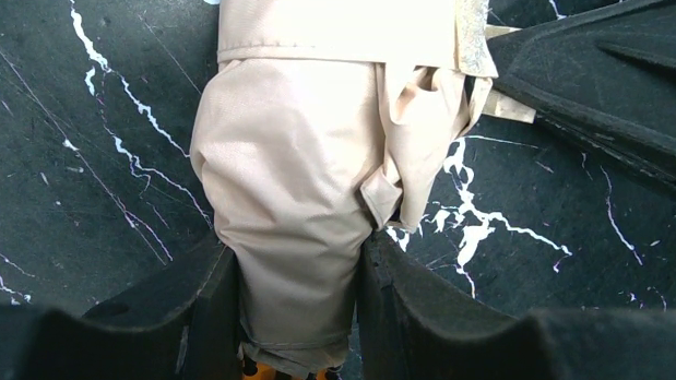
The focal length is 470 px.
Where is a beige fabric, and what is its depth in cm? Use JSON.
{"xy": [335, 108], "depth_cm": 10.4}
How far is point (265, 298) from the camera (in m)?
0.117
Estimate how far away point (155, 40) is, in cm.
13.8
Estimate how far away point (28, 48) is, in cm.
13.1
